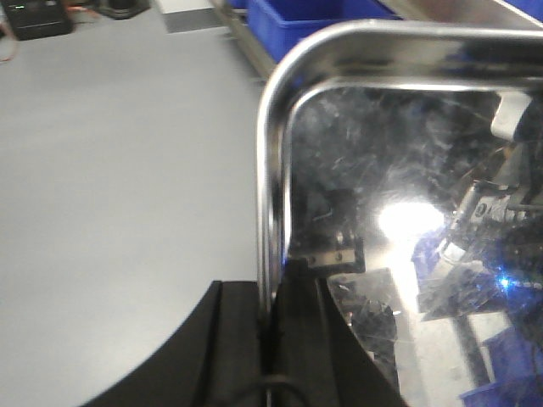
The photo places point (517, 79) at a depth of 16cm.
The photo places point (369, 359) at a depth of 8cm.
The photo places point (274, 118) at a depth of 15cm.
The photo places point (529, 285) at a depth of 19cm.
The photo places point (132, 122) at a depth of 200cm.
